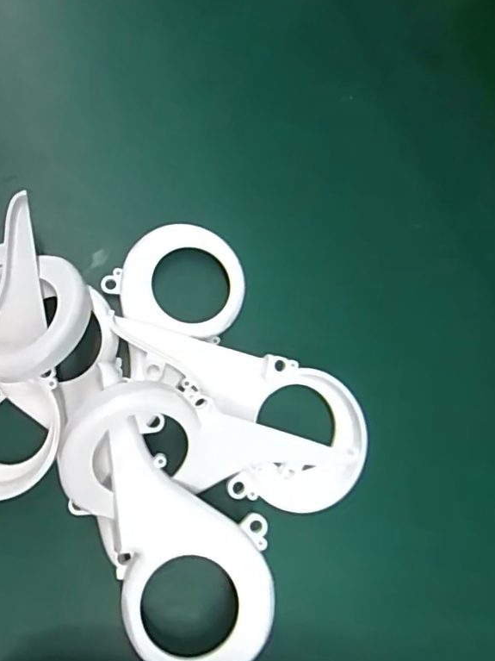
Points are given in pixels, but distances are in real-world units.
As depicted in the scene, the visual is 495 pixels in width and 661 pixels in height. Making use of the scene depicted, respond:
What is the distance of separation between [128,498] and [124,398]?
0.03 meters

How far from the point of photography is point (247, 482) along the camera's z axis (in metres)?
0.17

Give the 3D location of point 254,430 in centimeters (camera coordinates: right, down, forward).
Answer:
(0.0, 3.0, 17.0)

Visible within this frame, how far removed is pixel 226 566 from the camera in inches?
6.37

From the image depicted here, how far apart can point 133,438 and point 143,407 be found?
0.038 ft

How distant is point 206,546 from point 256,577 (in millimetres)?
17

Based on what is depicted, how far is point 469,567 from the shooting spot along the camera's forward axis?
0.20 metres

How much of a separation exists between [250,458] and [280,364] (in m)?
0.03

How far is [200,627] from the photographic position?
0.16 meters

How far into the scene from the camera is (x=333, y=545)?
199 mm

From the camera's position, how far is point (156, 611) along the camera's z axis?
159mm

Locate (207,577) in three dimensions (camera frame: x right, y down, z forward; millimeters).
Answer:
(-14, 71, 162)

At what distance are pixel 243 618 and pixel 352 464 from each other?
0.190 ft

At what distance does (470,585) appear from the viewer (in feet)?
0.65

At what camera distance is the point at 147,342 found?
0.17 m

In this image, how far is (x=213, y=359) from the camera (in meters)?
0.18

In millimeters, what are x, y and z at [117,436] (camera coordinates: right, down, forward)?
(-39, 30, 152)
